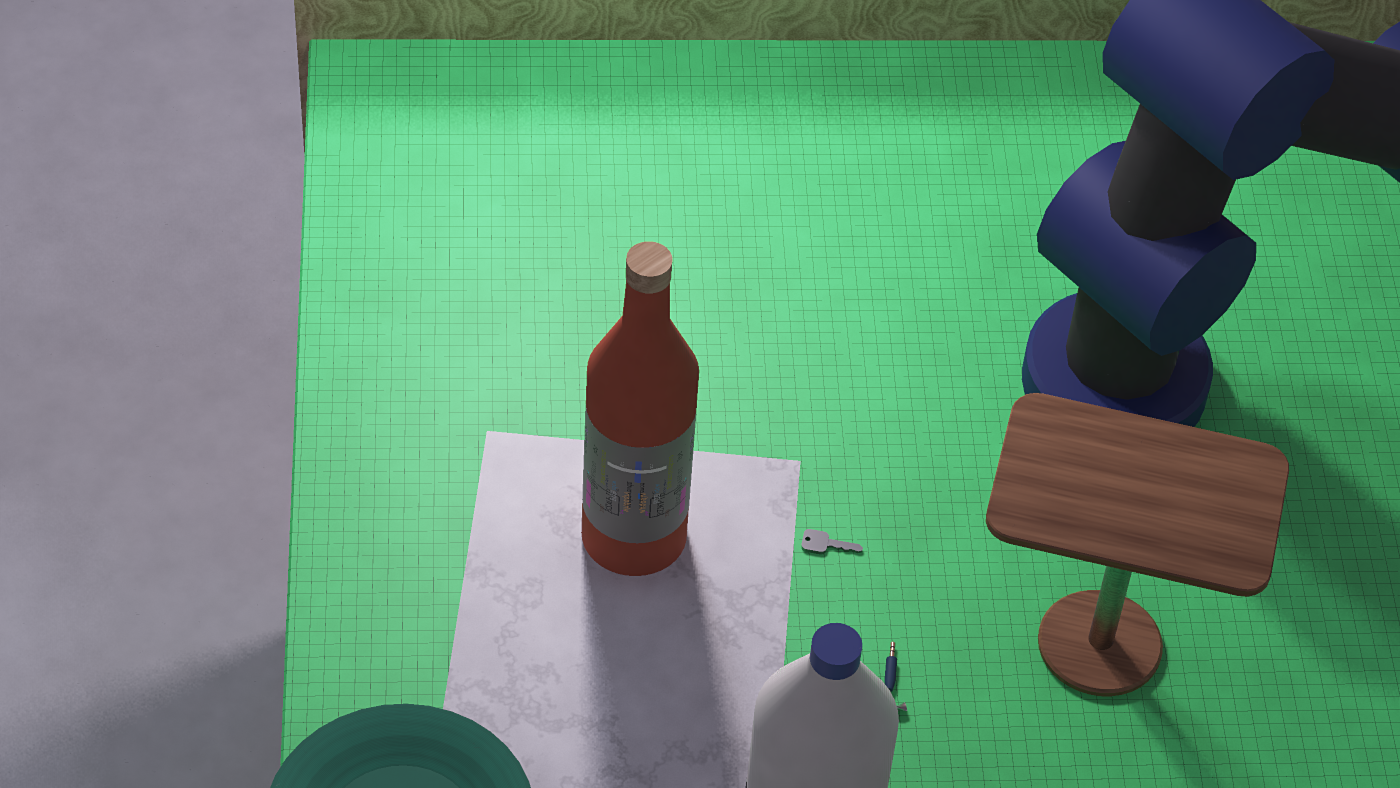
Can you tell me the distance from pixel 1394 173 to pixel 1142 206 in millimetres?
200

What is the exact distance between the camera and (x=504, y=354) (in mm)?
2451

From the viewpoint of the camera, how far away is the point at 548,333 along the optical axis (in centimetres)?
246.6

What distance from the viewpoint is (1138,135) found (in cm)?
225.1

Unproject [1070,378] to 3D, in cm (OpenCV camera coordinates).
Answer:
(27.3, -1.1, 241.8)

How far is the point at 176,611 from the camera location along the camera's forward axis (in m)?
3.304

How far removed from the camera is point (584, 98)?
2.619 meters

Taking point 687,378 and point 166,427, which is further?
point 166,427

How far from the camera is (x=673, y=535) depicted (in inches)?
90.99

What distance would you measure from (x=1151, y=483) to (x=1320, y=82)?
0.296m

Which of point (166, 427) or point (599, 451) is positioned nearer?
point (599, 451)

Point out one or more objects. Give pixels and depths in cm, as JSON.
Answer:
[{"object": "plug", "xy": [891, 668], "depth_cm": 228.3}]

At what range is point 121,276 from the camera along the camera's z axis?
140.73 inches

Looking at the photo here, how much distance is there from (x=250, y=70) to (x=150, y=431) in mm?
533

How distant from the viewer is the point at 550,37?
8.712 feet

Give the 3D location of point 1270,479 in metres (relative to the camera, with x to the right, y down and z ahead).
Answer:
(0.379, 0.057, 2.179)

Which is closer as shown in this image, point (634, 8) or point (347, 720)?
point (347, 720)

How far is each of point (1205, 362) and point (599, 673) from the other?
0.520 m
